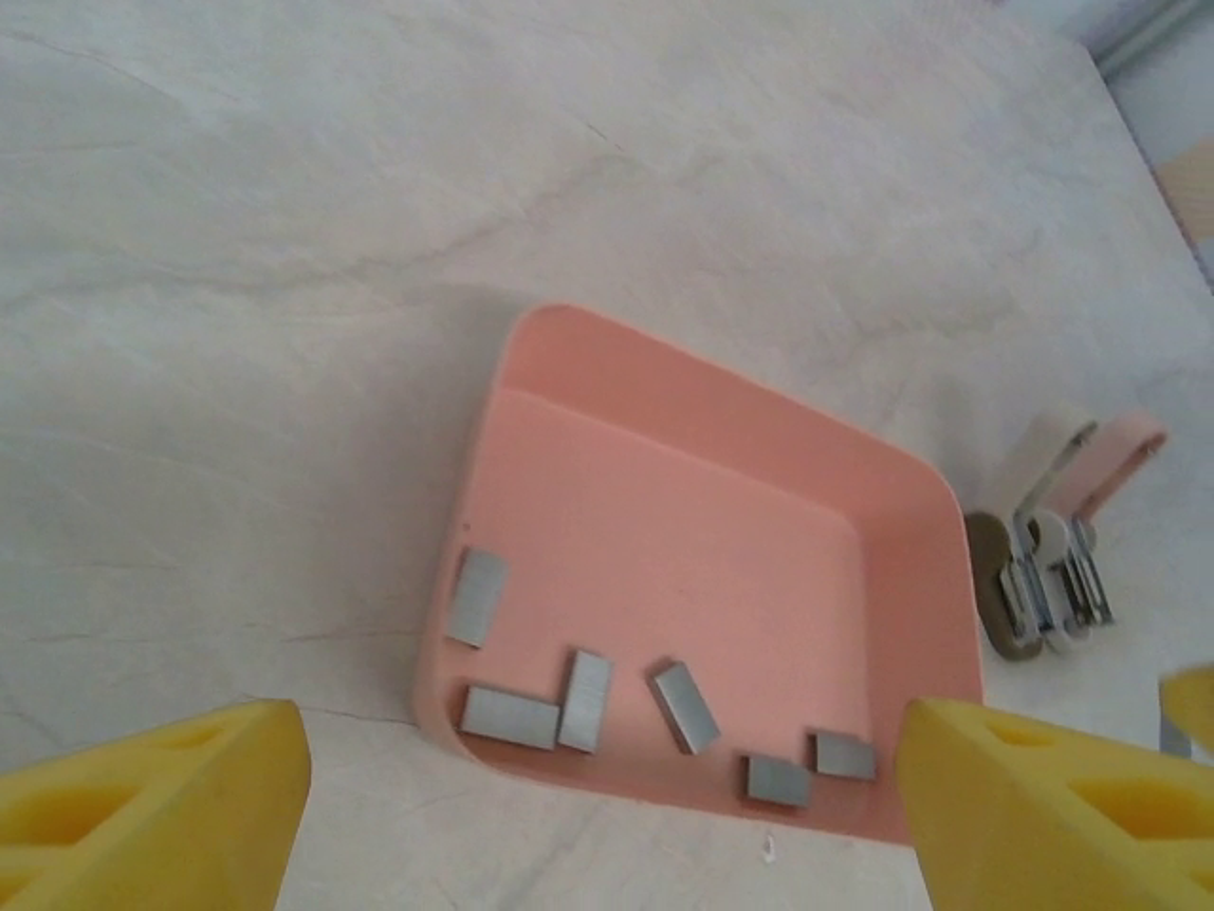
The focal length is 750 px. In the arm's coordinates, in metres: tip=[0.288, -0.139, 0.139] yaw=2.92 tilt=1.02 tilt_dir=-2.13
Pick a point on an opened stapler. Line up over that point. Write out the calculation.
Opened stapler: at (1042, 572)
Spot straight below the gripper: (369, 792)
Offset right in the image ≈ 0.274 m
Offset up in the image ≈ 0.094 m
Image right, in the arm's axes = (cos(yaw), sin(yaw)) = (cos(2.92), sin(2.92)) = (-0.976, 0.220)
Image up, in the arm's axes = (-sin(yaw), cos(yaw)) = (-0.220, -0.976)
Move = offset right × image right + offset up × image up = 0.274 × (-0.976, 0.220) + 0.094 × (-0.220, -0.976) = (-0.288, -0.031) m
Target = tip + move = (0.288, -0.139) + (-0.288, -0.031) = (0.000, -0.170) m
Length of the move = √((-0.288)² + (-0.031)²) = 0.290 m
Lined up already (within 0.02 m)? 0.290 ≥ 0.02, so no
